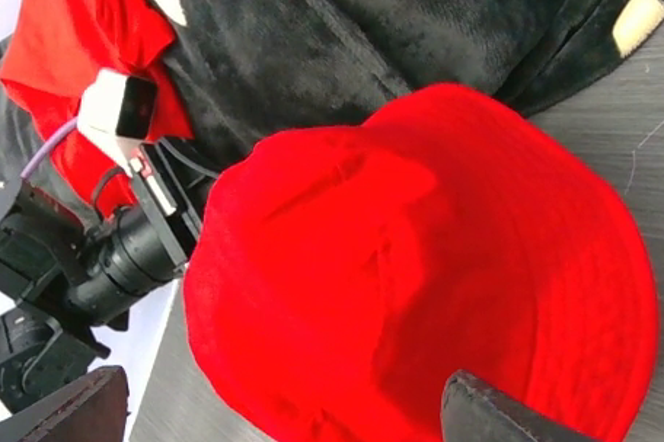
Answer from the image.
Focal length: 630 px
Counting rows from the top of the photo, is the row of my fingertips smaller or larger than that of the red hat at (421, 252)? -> larger
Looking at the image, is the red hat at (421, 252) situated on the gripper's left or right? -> right
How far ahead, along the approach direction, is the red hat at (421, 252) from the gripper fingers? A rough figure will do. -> 8 cm
